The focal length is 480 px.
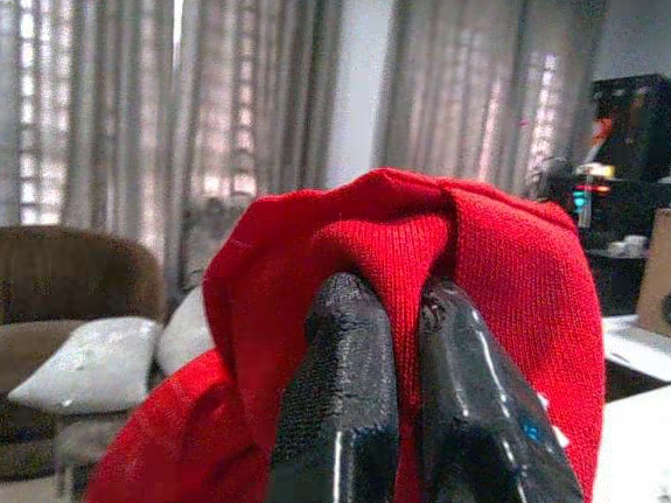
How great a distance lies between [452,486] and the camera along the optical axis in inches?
2.40

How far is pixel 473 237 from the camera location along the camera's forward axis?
10.0 centimetres

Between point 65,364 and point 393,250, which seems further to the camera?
point 65,364

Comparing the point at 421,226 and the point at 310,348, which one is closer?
the point at 310,348

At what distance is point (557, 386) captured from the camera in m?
0.095

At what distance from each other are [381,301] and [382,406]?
25mm

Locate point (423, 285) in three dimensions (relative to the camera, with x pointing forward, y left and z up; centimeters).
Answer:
(9.1, -1.7, -0.6)

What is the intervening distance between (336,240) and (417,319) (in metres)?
0.026

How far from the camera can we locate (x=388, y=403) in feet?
0.204

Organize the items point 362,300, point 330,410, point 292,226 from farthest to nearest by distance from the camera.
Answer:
point 292,226, point 362,300, point 330,410

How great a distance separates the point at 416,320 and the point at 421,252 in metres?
0.019

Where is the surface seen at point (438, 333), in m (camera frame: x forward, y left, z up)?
(0.073, -0.016, -0.013)

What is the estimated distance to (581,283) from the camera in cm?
10.3

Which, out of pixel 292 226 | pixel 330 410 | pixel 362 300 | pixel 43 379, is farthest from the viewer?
pixel 43 379

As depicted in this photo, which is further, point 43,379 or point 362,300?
point 43,379

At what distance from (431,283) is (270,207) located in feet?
0.181

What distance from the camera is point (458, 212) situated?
0.338 feet

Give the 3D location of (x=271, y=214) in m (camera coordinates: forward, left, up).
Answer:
(0.131, 0.017, 0.010)

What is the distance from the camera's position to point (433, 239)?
10.0cm

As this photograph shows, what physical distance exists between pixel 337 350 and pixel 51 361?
4.117 feet

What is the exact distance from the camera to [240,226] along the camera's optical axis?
0.139m

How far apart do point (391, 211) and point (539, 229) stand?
0.109 ft

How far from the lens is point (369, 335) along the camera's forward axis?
0.234 feet
